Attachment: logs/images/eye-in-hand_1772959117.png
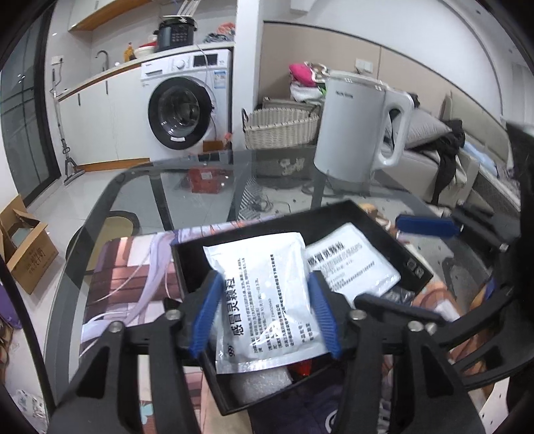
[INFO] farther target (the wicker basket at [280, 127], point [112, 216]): The wicker basket at [280, 127].
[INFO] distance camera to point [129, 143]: 1.293 meters.
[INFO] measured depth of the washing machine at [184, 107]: 1.169 meters.
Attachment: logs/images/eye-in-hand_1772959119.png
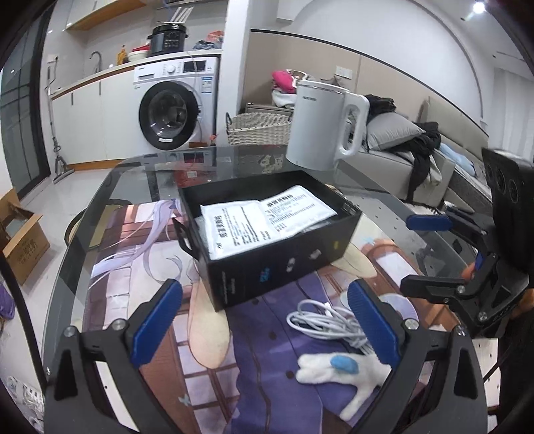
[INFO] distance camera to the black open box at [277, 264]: 0.183 meters.
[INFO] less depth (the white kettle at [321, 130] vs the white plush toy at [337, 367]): The white plush toy.
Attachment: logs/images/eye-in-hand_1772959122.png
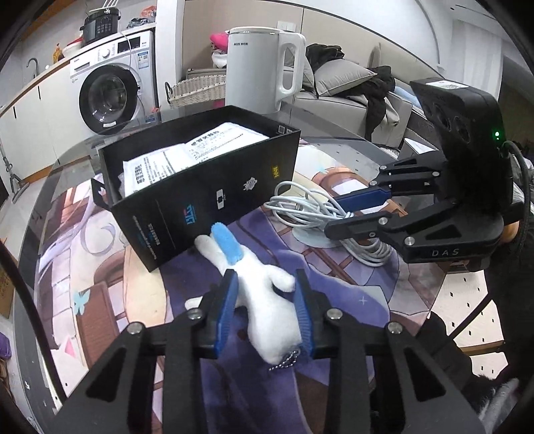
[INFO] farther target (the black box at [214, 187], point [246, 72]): Point [246, 72].
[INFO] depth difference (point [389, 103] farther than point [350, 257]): 1.090 meters.
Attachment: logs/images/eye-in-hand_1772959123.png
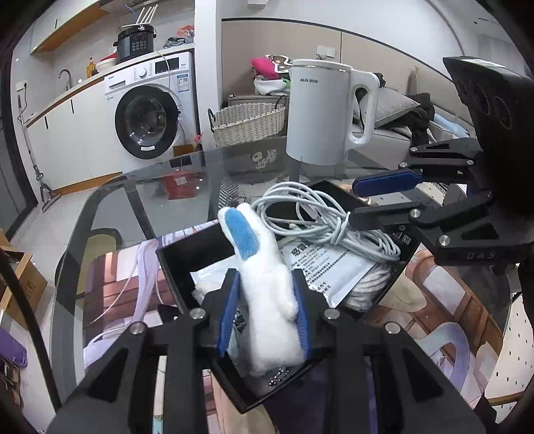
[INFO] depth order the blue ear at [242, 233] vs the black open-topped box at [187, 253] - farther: The black open-topped box.
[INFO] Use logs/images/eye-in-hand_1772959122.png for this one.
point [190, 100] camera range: 0.875 meters.
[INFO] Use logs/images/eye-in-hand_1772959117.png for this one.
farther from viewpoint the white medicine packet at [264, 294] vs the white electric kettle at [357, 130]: The white electric kettle.
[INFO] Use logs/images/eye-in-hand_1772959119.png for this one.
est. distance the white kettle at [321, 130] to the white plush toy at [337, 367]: 0.474 meters.
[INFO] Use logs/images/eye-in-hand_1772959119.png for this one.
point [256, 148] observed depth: 0.600 meters.
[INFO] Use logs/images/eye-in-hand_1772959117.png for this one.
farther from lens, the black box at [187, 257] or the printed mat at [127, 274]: The printed mat.
